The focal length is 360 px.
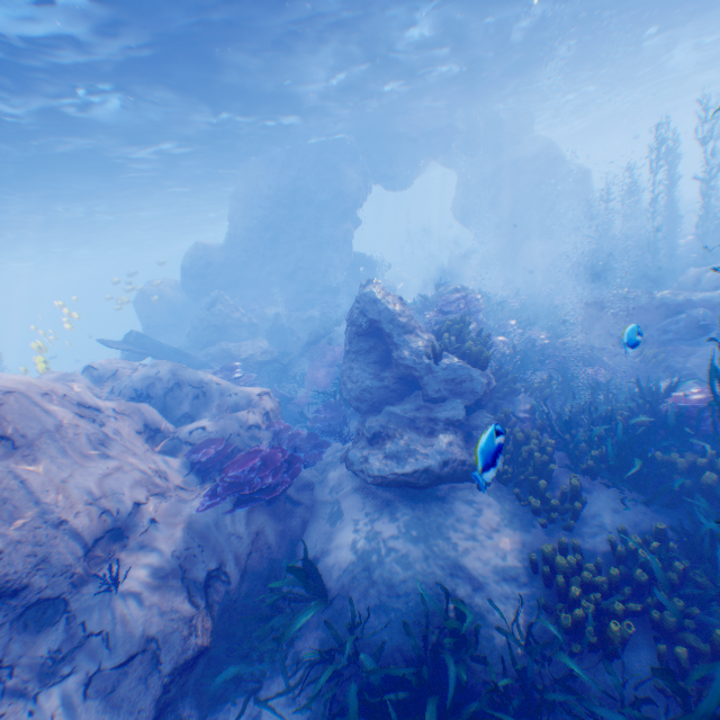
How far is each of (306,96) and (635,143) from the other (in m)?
85.3

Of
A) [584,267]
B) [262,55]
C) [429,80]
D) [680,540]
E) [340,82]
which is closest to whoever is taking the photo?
[680,540]

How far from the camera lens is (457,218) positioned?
3244 cm

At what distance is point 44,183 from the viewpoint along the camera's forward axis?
19.5 metres

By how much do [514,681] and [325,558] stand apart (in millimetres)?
3427

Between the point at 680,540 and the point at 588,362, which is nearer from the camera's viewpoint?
the point at 680,540

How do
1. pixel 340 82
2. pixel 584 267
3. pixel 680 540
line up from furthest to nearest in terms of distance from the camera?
pixel 584 267 > pixel 340 82 > pixel 680 540

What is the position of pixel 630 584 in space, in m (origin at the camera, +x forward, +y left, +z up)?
(5.23, -3.93, -3.26)

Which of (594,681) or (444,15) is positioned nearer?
(594,681)

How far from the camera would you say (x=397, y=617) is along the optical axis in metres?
5.52

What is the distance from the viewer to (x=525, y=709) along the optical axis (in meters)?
4.43

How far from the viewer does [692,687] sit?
13.3 ft

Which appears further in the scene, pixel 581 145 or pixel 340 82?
pixel 581 145

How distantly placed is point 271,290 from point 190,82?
13.9 meters

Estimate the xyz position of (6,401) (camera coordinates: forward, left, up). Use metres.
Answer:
(6.36, 6.25, -0.73)

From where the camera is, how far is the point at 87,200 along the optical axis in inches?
956

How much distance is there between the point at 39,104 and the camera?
40.5 ft

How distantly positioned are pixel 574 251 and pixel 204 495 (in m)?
28.3

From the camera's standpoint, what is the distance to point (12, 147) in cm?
1487

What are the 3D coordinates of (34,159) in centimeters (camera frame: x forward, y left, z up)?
(1633, 1477, 911)

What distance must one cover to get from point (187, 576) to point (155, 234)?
47.9 meters

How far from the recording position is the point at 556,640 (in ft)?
15.7

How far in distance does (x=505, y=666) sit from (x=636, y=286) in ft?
68.9
